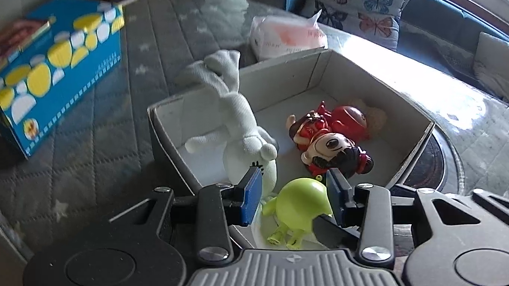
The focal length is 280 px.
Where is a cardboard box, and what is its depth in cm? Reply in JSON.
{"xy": [84, 55], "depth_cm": 25.7}
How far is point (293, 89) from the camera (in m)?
0.381
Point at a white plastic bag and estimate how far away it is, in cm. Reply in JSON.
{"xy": [275, 36], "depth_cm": 42.1}
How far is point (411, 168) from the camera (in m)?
0.257
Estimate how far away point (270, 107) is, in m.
0.360
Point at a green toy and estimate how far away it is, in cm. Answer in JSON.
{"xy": [302, 199], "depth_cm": 21.1}
